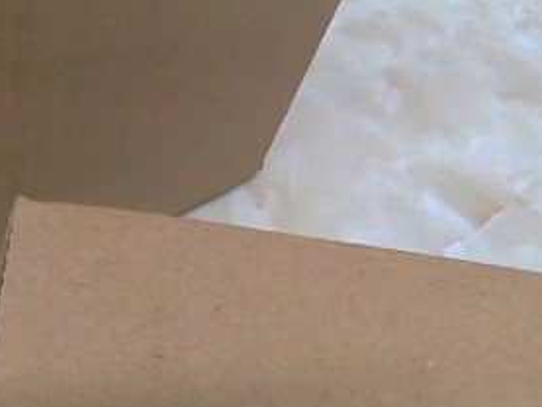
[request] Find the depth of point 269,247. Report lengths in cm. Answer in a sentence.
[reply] The camera is separated from point 269,247 by 11.6 centimeters.
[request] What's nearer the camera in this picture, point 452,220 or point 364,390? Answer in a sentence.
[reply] Of point 452,220 and point 364,390, the lower depth value goes to point 364,390.
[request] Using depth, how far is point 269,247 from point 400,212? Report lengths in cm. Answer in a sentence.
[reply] The segment joining point 269,247 and point 400,212 has a length of 22.6 centimeters.
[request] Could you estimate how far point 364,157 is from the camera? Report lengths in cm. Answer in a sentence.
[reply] The depth of point 364,157 is 34.6 centimeters.
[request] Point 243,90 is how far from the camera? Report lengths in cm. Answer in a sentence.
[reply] The distance from the camera to point 243,90 is 24.6 centimeters.
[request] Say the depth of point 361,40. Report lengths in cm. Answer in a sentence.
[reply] The range from the camera to point 361,40 is 38.5 centimeters.
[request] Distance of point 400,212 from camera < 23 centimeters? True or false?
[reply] False
